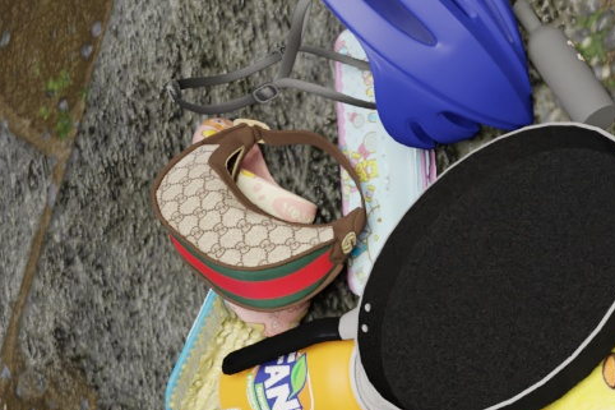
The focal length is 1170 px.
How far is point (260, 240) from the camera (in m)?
0.843
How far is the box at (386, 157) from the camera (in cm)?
89.8
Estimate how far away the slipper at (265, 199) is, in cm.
94.4
